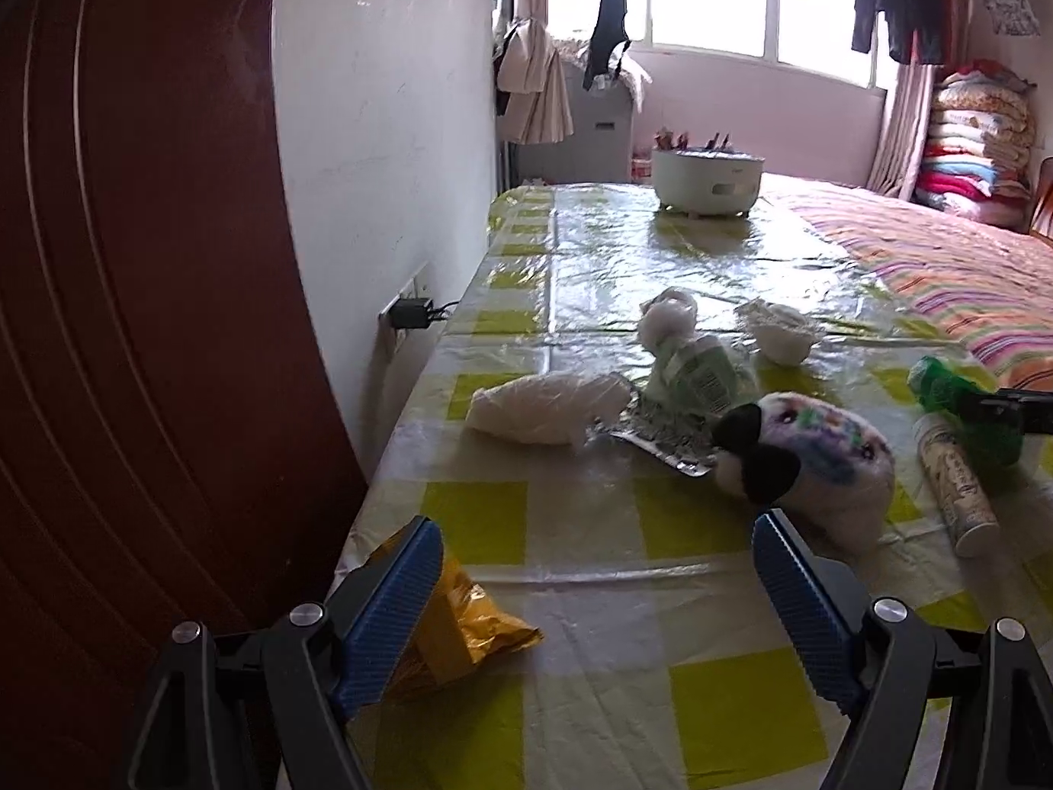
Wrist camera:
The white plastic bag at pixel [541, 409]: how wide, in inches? Just about 1.6 inches.
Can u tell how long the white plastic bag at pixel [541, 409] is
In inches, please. 3.5 inches.
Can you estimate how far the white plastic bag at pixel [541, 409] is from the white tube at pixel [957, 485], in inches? Roughly 9.7 inches.
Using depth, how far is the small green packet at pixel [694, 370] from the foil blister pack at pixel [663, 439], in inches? 1.8 inches or so.
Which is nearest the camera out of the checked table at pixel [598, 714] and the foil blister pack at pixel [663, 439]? The checked table, by the look of it.
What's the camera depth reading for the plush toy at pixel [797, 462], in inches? The plush toy at pixel [797, 462] sits about 8.0 inches away.
